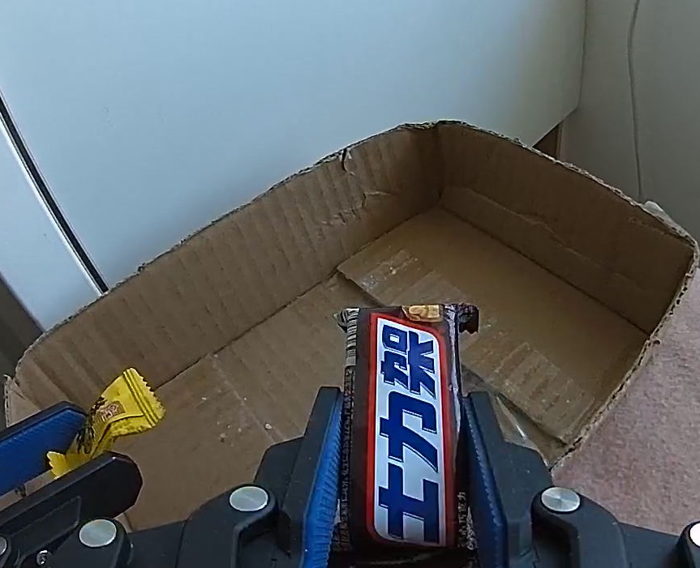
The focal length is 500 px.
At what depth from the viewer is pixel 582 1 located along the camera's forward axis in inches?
19.71

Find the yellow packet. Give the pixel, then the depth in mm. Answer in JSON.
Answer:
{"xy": [115, 416], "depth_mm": 127}

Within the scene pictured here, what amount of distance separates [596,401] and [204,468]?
17.1 cm

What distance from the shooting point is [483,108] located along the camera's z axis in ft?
1.47

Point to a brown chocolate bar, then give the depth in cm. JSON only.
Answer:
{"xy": [407, 428], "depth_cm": 10.4}

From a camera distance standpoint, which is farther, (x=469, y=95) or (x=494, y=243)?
(x=469, y=95)

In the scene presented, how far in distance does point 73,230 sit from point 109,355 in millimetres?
67

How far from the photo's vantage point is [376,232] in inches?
11.09

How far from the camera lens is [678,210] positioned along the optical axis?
1.840 feet

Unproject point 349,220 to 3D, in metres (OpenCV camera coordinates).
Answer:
(-0.001, -0.034, 0.268)

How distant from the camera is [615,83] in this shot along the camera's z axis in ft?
1.77

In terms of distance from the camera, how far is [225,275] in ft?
0.77

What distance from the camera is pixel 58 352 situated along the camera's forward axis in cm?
19.5

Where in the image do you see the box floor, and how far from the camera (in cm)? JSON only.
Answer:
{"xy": [460, 254], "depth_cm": 26.6}

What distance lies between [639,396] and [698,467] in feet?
0.14

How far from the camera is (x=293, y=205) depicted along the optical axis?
0.801 feet

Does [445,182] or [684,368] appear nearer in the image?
[684,368]

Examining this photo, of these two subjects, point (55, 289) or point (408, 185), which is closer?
point (55, 289)

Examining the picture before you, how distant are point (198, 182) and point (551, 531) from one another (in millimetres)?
252

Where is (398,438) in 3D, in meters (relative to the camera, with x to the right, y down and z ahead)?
(0.010, 0.033, 0.102)
